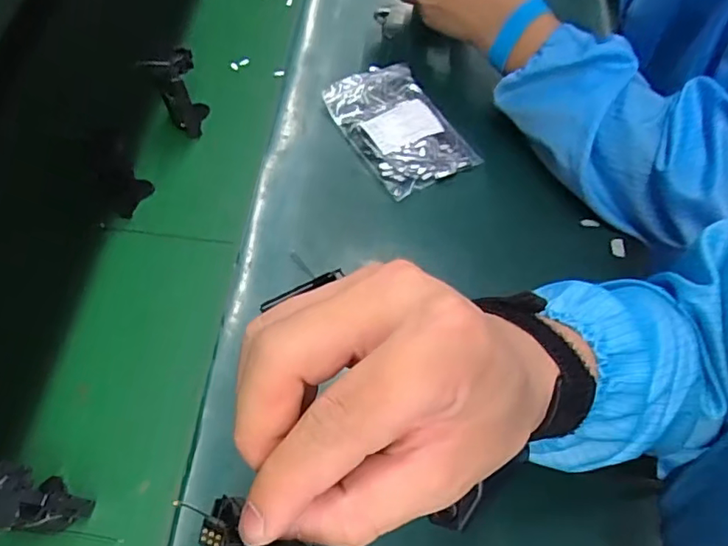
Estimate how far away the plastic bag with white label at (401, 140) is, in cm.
54.9
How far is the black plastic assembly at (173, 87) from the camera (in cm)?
55.5
